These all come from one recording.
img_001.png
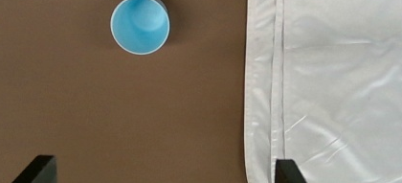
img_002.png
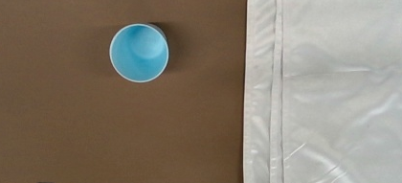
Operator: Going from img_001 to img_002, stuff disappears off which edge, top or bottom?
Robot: bottom
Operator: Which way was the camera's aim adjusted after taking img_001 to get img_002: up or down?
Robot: up
